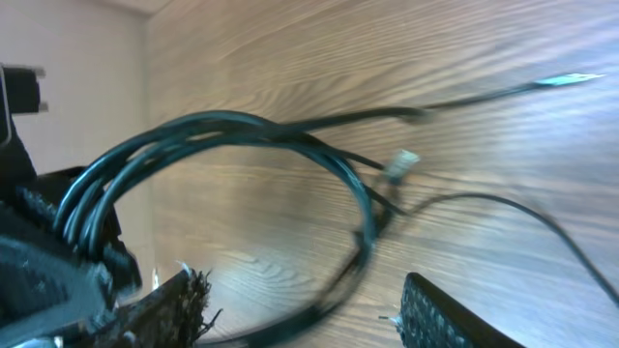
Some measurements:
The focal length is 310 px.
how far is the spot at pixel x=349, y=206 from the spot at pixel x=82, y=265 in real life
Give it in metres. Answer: 0.326 metres
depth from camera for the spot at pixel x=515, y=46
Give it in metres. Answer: 0.274 metres
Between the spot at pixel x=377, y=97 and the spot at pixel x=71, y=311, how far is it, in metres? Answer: 0.337 metres
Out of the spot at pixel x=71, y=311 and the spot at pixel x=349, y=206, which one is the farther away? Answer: the spot at pixel x=349, y=206
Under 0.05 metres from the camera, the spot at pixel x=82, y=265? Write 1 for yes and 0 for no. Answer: 0
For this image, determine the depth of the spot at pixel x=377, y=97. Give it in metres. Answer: 0.369 metres
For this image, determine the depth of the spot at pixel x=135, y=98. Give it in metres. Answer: 0.835 metres
